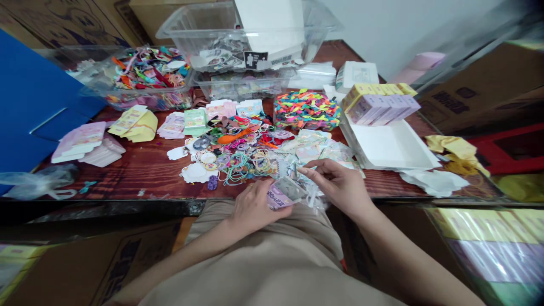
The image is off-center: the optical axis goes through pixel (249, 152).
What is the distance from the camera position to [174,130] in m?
0.451

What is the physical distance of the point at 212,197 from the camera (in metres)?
0.338

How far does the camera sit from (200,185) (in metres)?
0.355

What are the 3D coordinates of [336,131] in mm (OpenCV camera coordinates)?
(286, -91, 438)

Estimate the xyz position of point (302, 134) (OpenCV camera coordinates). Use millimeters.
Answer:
(163, -72, 409)

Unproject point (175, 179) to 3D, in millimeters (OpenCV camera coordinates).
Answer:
(-204, 100, 368)

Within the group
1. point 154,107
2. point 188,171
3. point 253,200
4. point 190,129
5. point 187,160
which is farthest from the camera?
point 154,107

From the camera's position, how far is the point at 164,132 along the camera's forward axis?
0.445 metres

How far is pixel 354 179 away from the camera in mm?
189

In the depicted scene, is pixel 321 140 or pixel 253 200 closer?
pixel 253 200

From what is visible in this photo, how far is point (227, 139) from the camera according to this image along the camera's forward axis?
364mm

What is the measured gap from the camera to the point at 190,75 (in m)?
0.440

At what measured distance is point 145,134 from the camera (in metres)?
0.411

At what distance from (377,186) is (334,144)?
0.169 metres

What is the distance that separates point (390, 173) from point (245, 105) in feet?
1.657

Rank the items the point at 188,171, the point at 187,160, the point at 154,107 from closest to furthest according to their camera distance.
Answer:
the point at 188,171, the point at 187,160, the point at 154,107

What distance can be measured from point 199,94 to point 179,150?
1.048 feet

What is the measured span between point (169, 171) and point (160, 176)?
0.025 m

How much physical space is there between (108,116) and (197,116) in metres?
0.373

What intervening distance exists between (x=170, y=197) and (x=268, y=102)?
52.8 cm

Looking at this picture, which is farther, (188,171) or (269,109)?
(269,109)

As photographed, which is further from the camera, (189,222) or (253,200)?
(189,222)

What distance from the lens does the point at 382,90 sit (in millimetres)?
370
